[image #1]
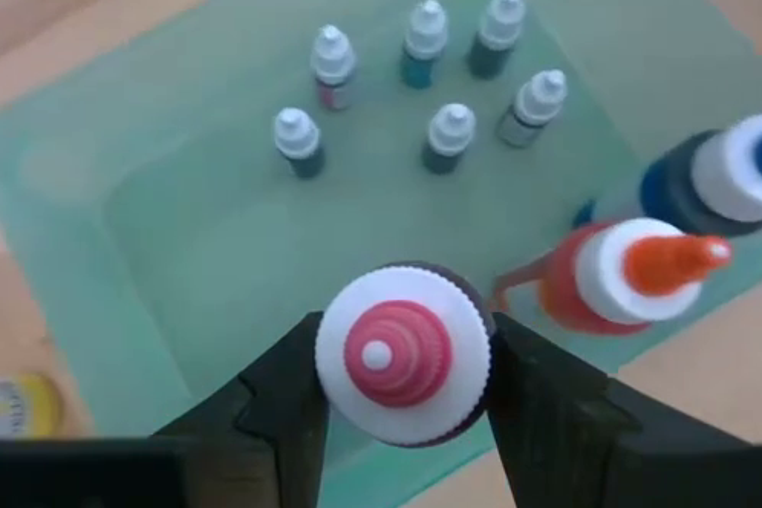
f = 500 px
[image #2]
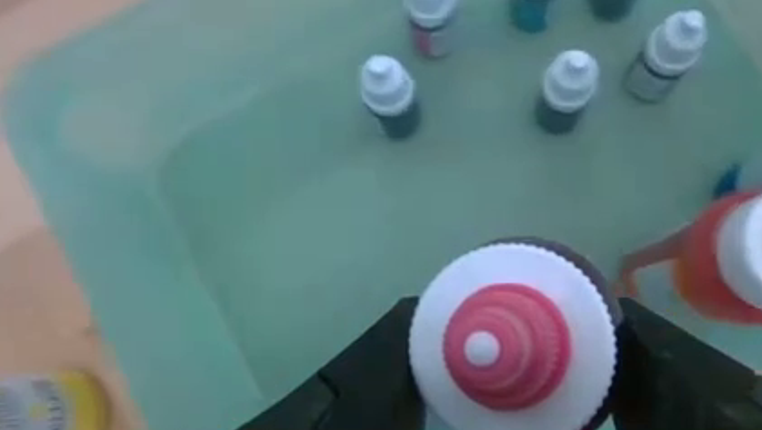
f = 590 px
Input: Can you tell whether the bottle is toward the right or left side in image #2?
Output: right
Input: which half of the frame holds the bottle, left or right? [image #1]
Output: right
